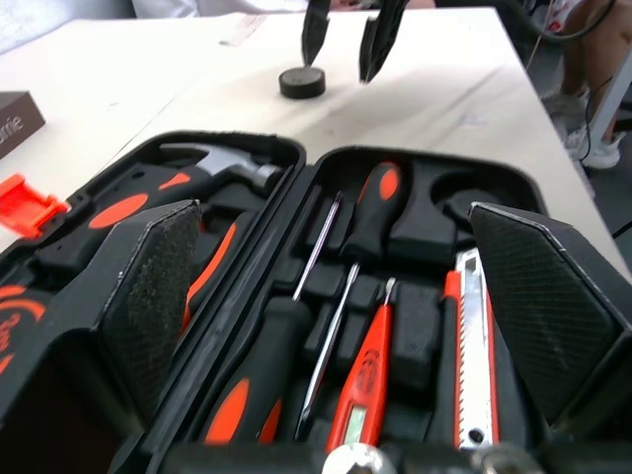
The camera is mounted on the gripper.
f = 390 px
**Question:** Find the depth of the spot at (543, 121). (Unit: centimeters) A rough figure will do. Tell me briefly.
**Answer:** Measured from the camera, the spot at (543, 121) is 37 cm away.

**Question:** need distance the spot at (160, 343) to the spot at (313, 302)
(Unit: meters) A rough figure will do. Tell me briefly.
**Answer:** As the crow flies, the spot at (160, 343) to the spot at (313, 302) is 0.13 m.

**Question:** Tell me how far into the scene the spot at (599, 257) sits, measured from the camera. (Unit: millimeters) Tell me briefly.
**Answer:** The spot at (599, 257) has a depth from the camera of 66 mm.

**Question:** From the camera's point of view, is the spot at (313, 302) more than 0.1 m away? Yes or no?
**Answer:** yes

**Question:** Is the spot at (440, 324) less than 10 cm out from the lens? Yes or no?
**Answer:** no

